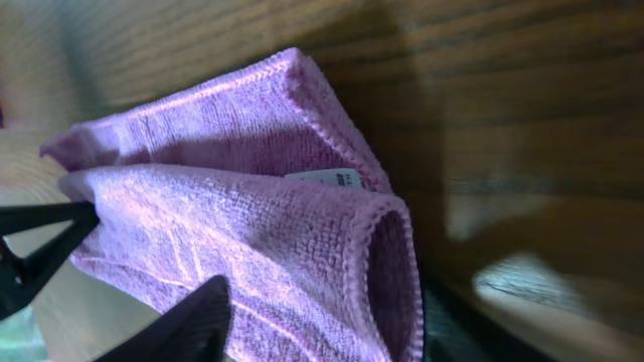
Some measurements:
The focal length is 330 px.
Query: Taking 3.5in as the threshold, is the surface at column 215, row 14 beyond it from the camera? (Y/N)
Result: Y.
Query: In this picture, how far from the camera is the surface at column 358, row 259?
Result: 3in.
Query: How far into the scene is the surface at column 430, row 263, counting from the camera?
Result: 4in.
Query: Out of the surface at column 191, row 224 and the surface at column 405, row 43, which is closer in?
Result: The surface at column 405, row 43.
